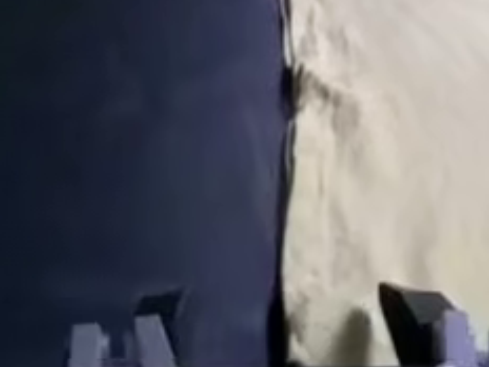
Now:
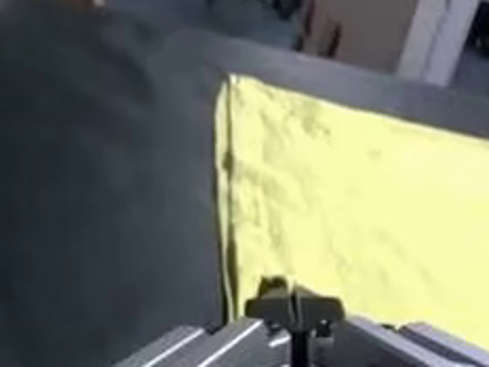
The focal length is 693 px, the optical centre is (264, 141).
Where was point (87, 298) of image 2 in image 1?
[180, 49]
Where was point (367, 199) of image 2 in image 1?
[405, 17]
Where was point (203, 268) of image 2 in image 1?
[268, 44]
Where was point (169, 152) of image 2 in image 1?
out of view
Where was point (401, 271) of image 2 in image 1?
[426, 65]
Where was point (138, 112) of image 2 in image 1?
out of view
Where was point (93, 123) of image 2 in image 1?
out of view
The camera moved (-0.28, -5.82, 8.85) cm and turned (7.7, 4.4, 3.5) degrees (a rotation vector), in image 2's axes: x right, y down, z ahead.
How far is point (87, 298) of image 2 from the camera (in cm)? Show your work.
Same point in image 1: (180, 49)
Lens distortion: small
Corrected for the turn = (180, 49) rotated by (-7.7, -4.4, -3.5) degrees = (124, 149)
Disparity in y = 149 − 298 = -149 px
Pixels from centre = 149 − 141 = 8 px
Depth = (focal length × move down − pixels from centre × move ahead) / disparity = (693 × (-5.82) − 8 × 8.85) / (-149) = (-4033.26 − 70.8) / (-149) = -4104.06 / (-149) = 27.5 cm
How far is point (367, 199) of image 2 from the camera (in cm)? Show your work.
Same point in image 1: (405, 17)
Lens distortion: small
Corrected for the turn = (405, 17) rotated by (-7.7, -4.4, -3.5) degrees = (344, 106)
Disparity in y = 106 − 199 = -93 px
Pixels from centre = 106 − 141 = -35 px
Depth = (focal length × move down − pixels from centre × move ahead) / disparity = (693 × (-5.82) − (-35) × 8.85) / (-93) = (-4033.26 − (-309.75)) / (-93) = -3723.51 / (-93) = 40.0 cm
